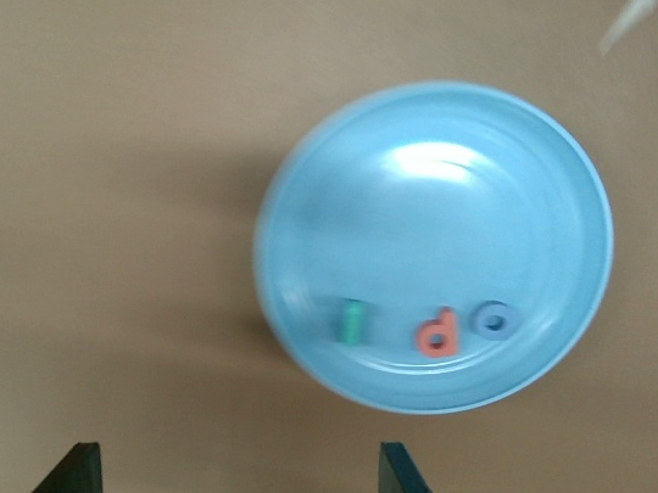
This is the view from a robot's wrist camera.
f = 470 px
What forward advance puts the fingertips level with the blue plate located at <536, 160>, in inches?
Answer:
4.4 in
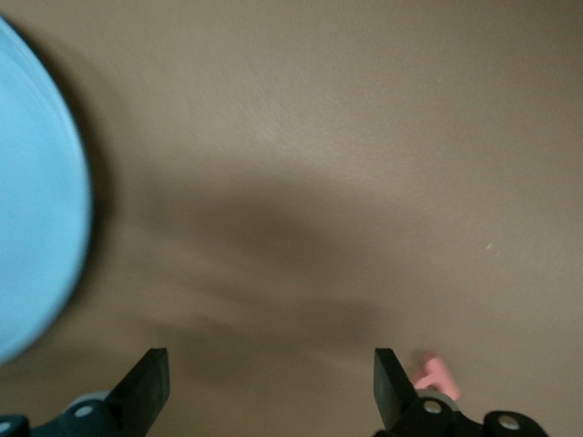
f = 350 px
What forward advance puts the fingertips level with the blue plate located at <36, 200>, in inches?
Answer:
0.9 in
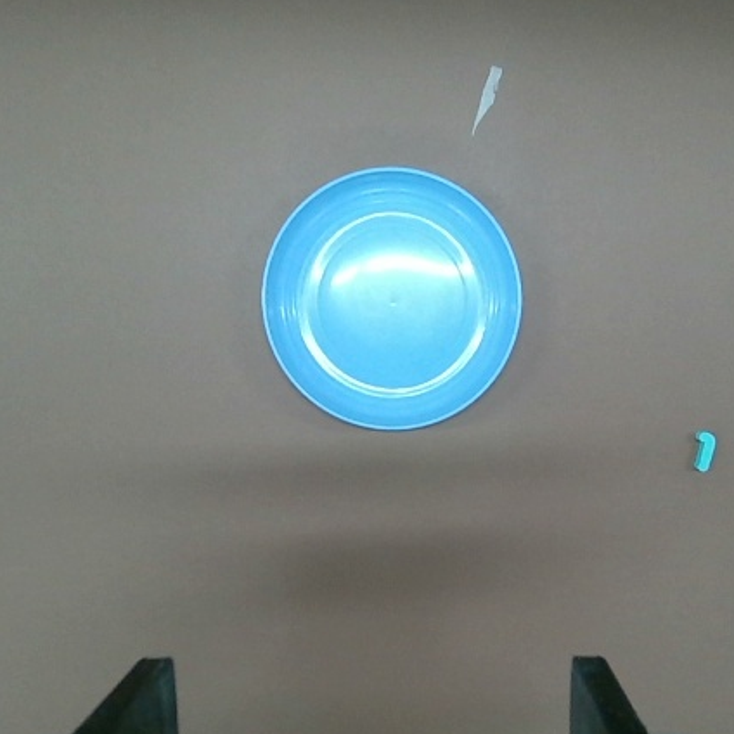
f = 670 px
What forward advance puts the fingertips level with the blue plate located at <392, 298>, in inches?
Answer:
14.8 in
